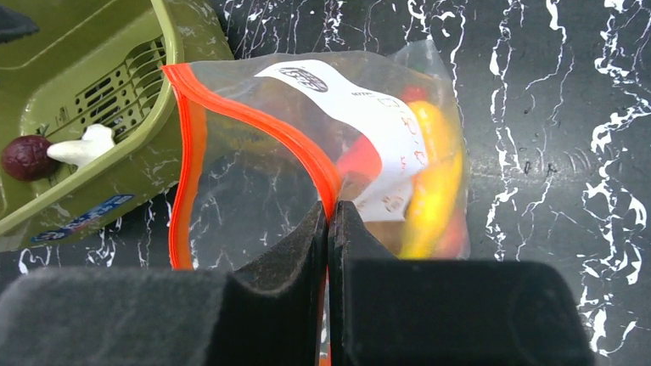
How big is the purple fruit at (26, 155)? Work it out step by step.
Real size ≈ 5.8 cm
Endpoints: (20, 136), (35, 180)
Size in pixels = sqrt((35 - 20)^2 + (180 - 136)^2) = 46 px
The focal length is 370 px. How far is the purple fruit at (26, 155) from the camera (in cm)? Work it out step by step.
Depth = focal length * real size / size in pixels = 370 * 5.8 / 46 = 46.7 cm
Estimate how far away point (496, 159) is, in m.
0.374
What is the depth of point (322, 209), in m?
0.135
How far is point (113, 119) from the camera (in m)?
0.492
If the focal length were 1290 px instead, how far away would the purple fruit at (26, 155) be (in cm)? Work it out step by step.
Depth = focal length * real size / size in pixels = 1290 * 5.8 / 46 = 162.7 cm
